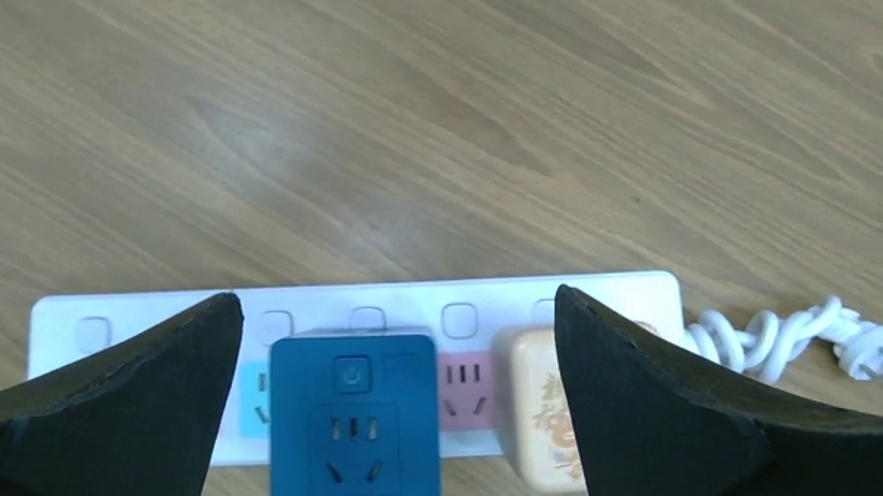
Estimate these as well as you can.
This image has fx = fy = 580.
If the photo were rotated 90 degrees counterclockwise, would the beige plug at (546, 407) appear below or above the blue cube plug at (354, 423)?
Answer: above
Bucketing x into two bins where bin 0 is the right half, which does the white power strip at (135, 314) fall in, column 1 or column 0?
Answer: column 1
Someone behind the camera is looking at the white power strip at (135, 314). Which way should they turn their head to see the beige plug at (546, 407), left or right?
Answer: right
